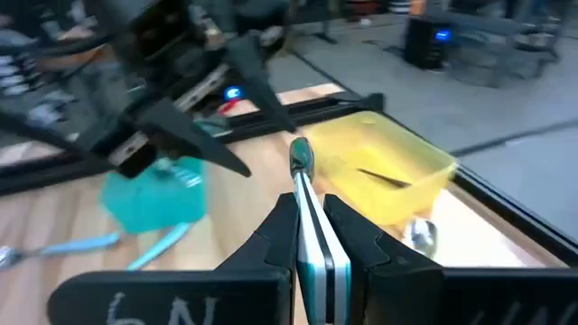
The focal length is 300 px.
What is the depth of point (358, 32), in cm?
463.0
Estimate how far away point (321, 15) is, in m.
4.600
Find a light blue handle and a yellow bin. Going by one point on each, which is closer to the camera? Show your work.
Light blue handle: at (77, 246), depth: about 36.6 cm
Yellow bin: at (358, 141), depth: about 52.6 cm
Depths: 36.6 < 52.6
Answer: light blue handle
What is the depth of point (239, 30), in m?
0.234
